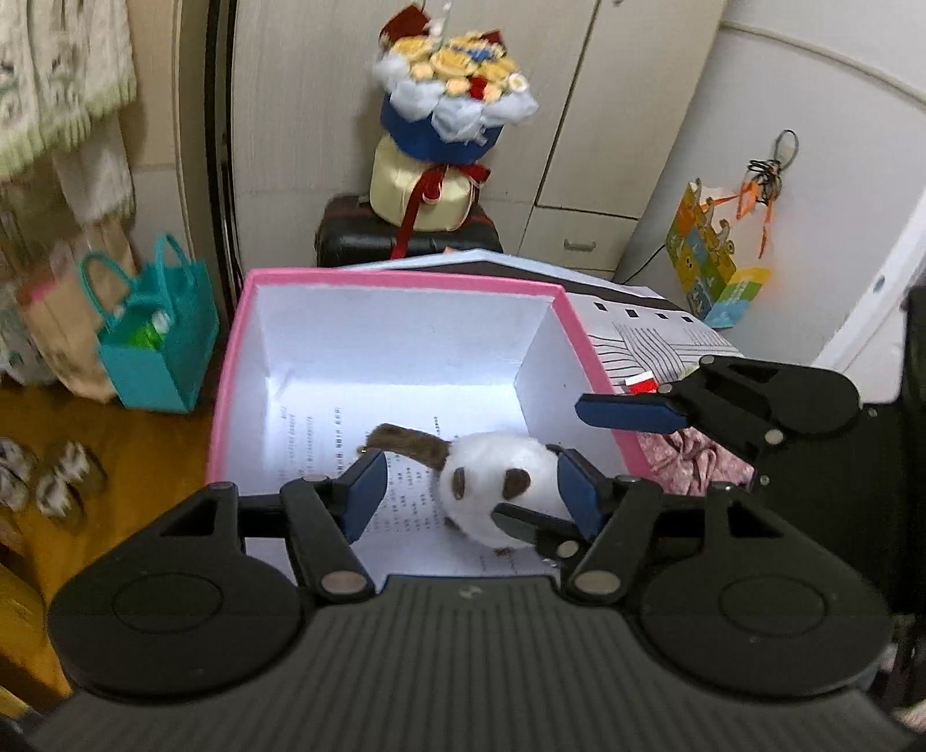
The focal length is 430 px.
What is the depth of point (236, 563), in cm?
6.0
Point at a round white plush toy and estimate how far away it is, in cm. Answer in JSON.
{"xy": [484, 471], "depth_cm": 23.5}
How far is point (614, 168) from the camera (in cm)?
100.1
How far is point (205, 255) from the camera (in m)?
1.021
